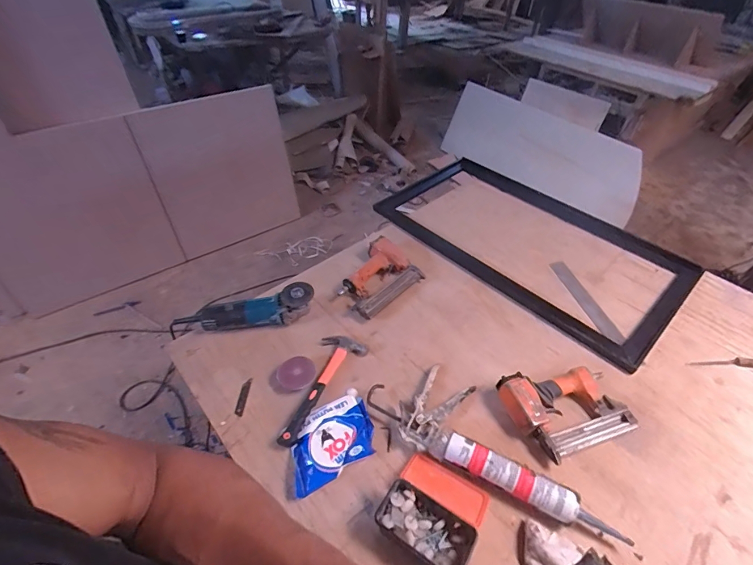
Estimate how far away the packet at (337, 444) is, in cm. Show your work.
Edge pixels: (292, 474), (373, 424)
Real span parallel to the image plane ≈ 17.8 cm
Span in pixels = √((373 - 292)² + (474 - 424)²) = 95 px
Focal length ≈ 390 px
Distance from the camera = focal length · real span / span in pixels = 390 · 17.8 / 95 = 73.1 cm
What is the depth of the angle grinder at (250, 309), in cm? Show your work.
Edge pixels: (171, 335), (313, 297)
Real span parallel to the image plane ≈ 33.2 cm
Span in pixels = √((313 - 171)² + (335 - 297)²) = 147 px
Distance from the camera = focal length · real span / span in pixels = 390 · 33.2 / 147 = 88.1 cm
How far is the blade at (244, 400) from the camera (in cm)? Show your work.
Edge pixels: (249, 378), (238, 417)
Real span parallel to the image plane ≈ 8.3 cm
Span in pixels = √((249 - 238)² + (417 - 378)²) = 41 px
Distance from the camera = focal length · real span / span in pixels = 390 · 8.3 / 41 = 79.0 cm
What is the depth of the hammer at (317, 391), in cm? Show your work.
Edge pixels: (358, 342), (276, 442)
Real span parallel to the image plane ≈ 26.9 cm
Span in pixels = √((358 - 276)² + (442 - 342)²) = 129 px
Distance from the camera = focal length · real span / span in pixels = 390 · 26.9 / 129 = 81.3 cm
